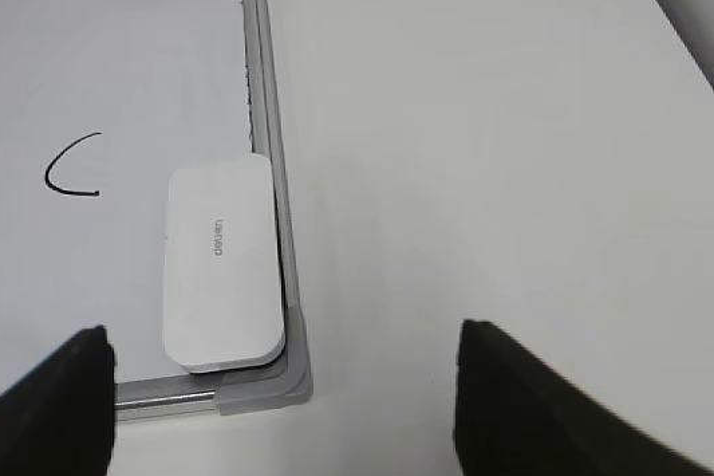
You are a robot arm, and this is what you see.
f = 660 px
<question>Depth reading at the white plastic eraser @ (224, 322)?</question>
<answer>Estimated at 32.4 centimeters.</answer>
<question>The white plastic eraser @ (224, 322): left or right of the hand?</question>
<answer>Left, no doubt.</answer>
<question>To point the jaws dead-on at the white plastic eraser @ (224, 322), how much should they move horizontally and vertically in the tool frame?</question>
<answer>You'd move 2.5 centimeters to the left and 10.2 centimeters down.</answer>
